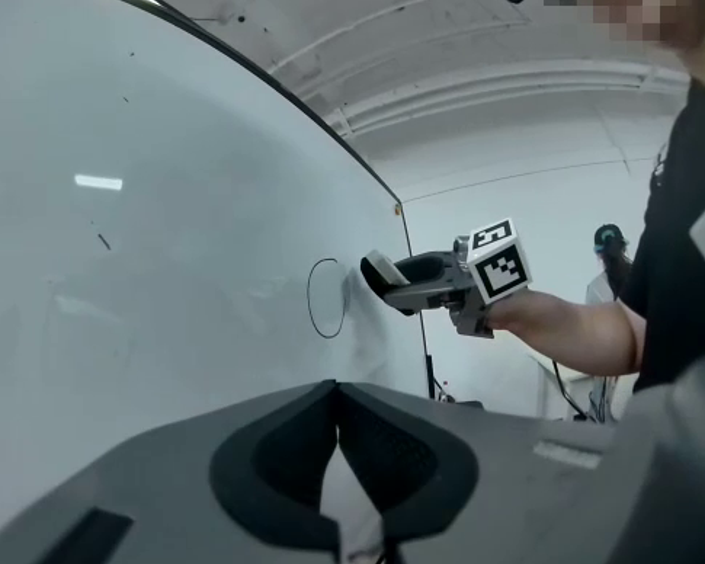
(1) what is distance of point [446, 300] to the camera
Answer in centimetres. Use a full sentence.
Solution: The depth at point [446, 300] is 28.2 centimetres.
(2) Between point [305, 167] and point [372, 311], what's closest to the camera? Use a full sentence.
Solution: Between point [305, 167] and point [372, 311], the one that comes first in depth is point [305, 167].
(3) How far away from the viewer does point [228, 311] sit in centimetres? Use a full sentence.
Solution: From the lens, point [228, 311] is about 15.8 centimetres away.
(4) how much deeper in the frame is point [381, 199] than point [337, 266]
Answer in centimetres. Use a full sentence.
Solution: Taking point [337, 266] as the reference, point [381, 199] is farther away by 26.7 centimetres.
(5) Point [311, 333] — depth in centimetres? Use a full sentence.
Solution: The distance between the camera and point [311, 333] comes out to 24.5 centimetres.
